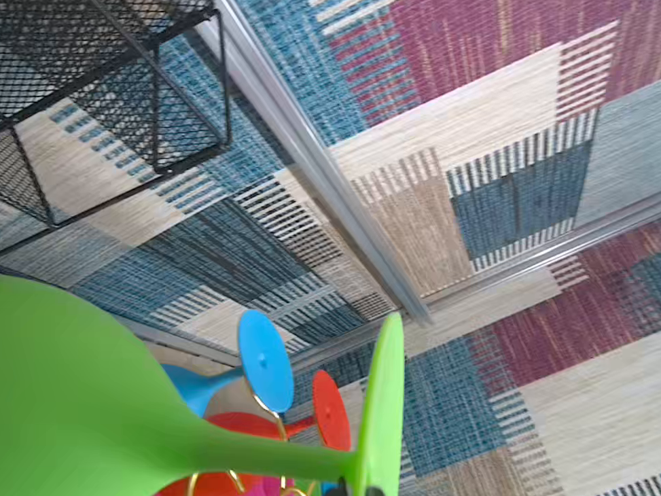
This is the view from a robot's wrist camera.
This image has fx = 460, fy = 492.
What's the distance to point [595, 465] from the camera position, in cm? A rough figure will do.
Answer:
79 cm
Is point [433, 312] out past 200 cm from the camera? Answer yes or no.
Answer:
No
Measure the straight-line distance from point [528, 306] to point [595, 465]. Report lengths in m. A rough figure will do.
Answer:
0.30 m
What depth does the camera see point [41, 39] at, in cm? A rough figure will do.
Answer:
34 cm
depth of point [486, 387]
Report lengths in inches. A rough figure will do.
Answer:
36 in
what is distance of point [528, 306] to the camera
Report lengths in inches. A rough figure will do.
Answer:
37 in
